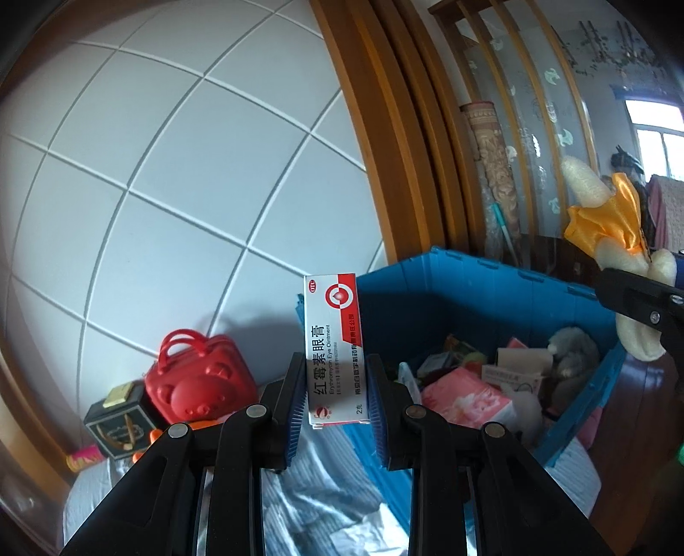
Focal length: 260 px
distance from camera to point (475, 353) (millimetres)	534
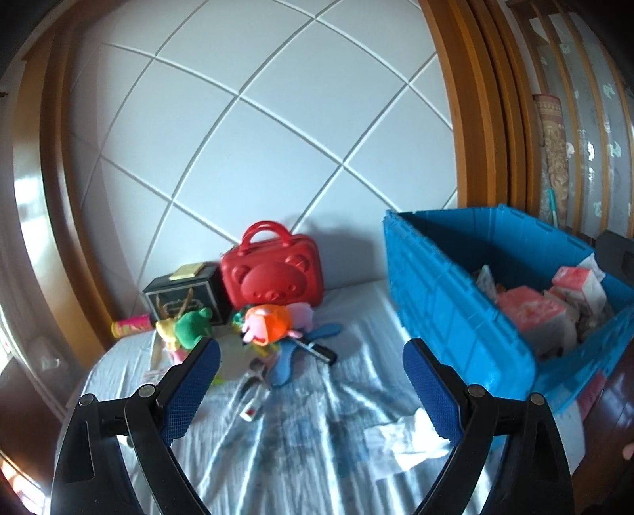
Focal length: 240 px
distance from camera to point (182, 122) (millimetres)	613
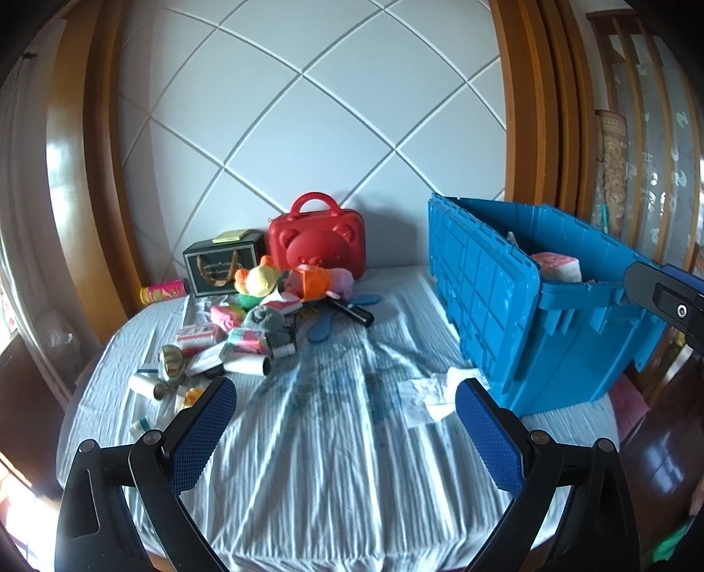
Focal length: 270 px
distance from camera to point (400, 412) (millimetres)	449
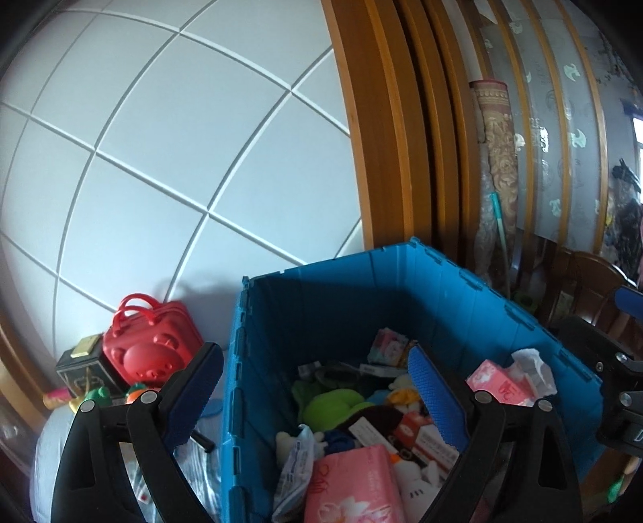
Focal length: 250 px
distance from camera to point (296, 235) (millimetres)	728
